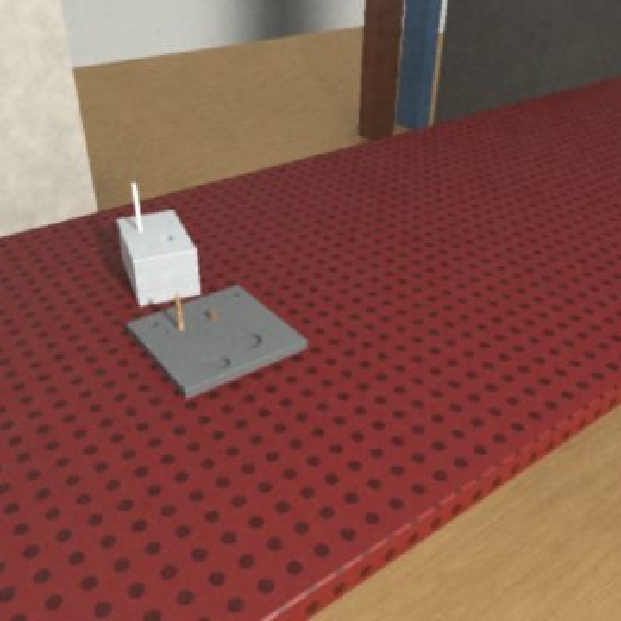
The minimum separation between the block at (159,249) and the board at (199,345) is 0.020 m.
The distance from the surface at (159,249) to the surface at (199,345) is 0.126 m.
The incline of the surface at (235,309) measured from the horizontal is 0°.
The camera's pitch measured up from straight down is 57°.
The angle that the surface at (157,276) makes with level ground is 90°.
